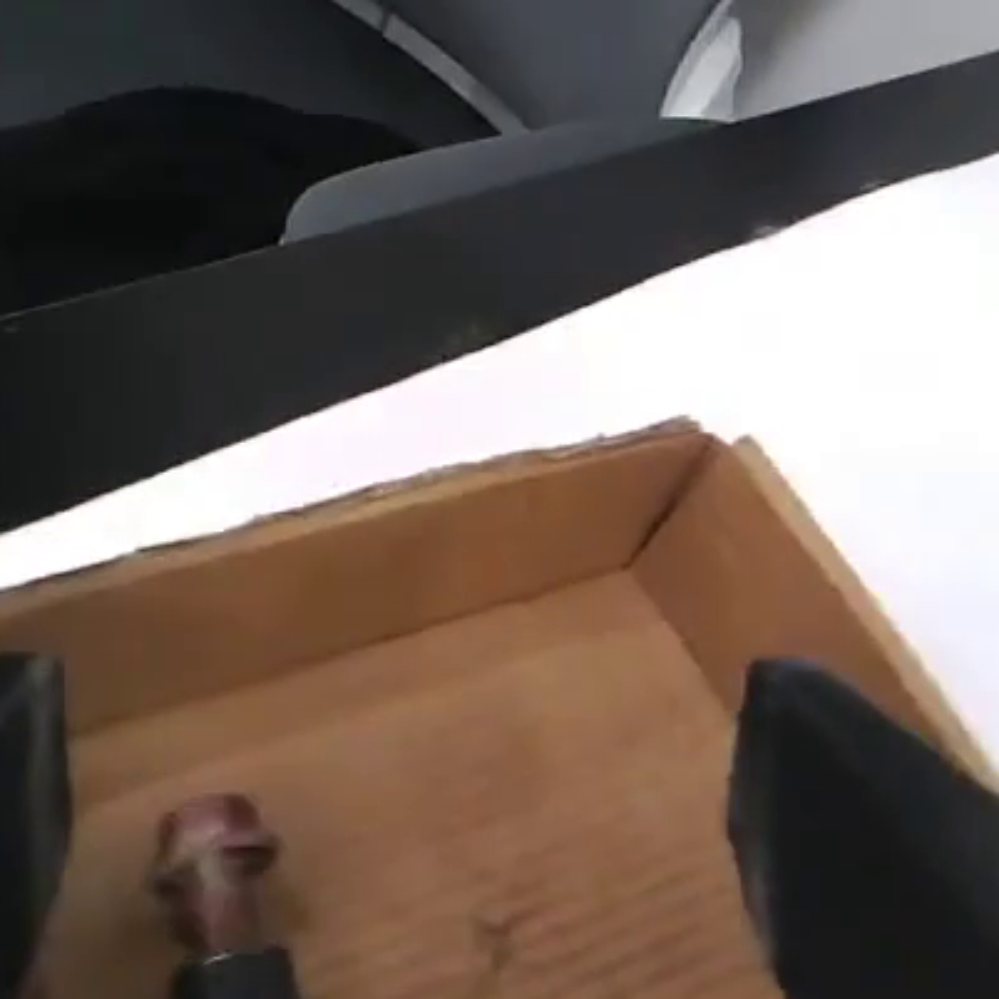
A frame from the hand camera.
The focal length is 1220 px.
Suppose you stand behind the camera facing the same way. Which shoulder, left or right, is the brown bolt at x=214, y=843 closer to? left
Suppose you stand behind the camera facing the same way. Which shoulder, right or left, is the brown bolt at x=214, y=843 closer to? left
